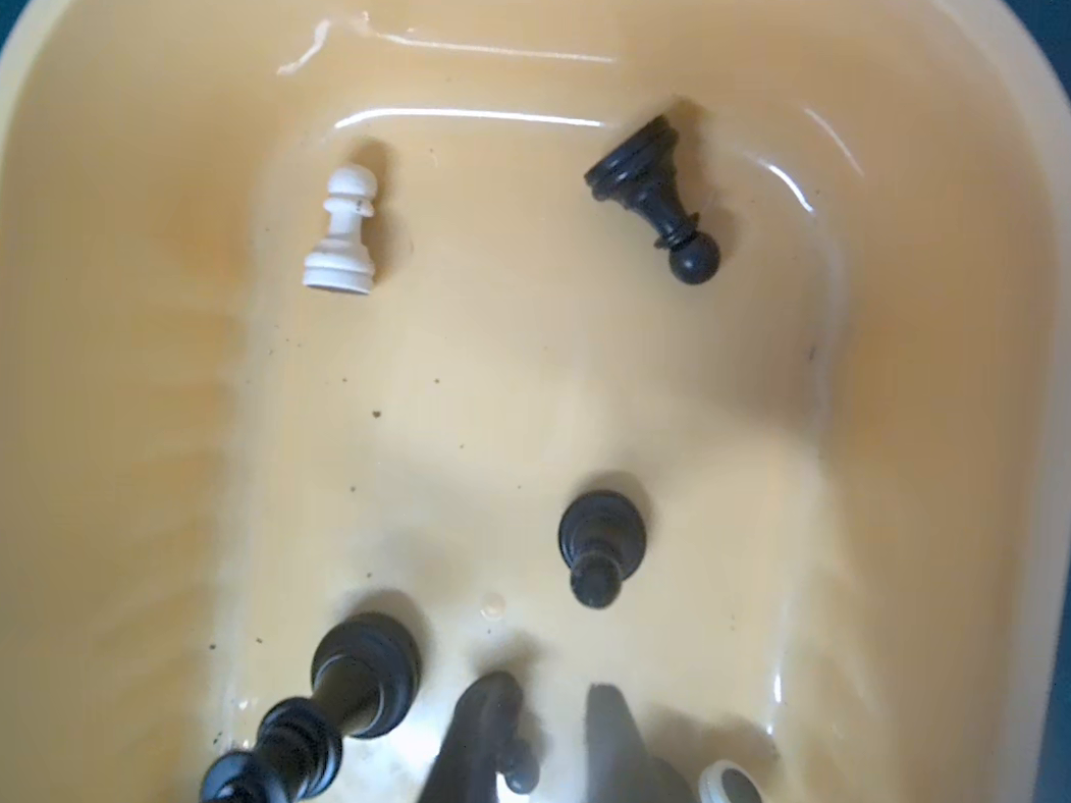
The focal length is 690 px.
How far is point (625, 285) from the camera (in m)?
0.160
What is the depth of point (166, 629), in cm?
16.1
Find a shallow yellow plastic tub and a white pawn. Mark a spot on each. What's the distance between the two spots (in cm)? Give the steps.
Shallow yellow plastic tub: pixel (231, 454), depth: about 16.9 cm
White pawn: pixel (339, 268), depth: about 15.5 cm
Difference across the image: about 5.1 cm
Depth difference = 16.9 - 15.5 = 1.4 cm
Distance = sqrt(difference across the image^2 + depth difference^2) = sqrt(5.1^2 + 1.4^2) = 5.3 cm
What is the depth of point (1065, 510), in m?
0.086
